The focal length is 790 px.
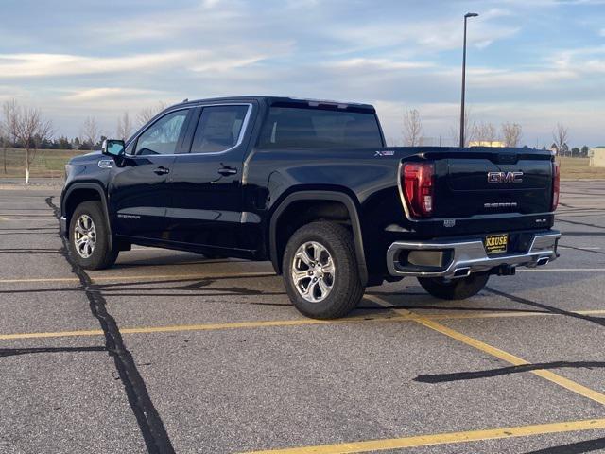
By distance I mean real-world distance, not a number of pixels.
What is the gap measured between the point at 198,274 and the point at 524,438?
5.67 m

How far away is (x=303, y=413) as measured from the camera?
175 inches

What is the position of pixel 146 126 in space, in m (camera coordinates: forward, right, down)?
(8.82, -1.74, -1.12)

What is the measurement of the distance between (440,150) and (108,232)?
4.53 m

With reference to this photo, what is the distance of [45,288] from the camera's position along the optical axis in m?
8.06

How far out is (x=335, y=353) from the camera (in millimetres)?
5719

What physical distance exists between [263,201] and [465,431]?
351 cm

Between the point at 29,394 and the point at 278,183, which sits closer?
the point at 29,394

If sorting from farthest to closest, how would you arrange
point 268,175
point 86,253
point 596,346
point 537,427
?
point 86,253 → point 268,175 → point 596,346 → point 537,427

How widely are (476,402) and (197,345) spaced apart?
7.18 feet

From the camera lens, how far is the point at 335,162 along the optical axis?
658 cm

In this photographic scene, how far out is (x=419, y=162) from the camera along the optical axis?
601 cm

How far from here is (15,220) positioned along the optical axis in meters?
15.8

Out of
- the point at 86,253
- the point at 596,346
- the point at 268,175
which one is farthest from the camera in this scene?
the point at 86,253

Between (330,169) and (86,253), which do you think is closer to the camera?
(330,169)

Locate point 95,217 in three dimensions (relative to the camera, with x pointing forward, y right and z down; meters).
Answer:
(9.20, -2.41, -0.12)

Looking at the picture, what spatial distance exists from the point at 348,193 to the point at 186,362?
195 cm

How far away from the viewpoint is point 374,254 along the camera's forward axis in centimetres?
629

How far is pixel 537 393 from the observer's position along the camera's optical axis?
4.84 m

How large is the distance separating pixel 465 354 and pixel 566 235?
31.2 feet

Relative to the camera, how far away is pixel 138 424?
166 inches

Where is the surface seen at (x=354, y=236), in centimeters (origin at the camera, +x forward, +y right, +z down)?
(646, 42, 8)

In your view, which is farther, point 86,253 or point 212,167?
point 86,253
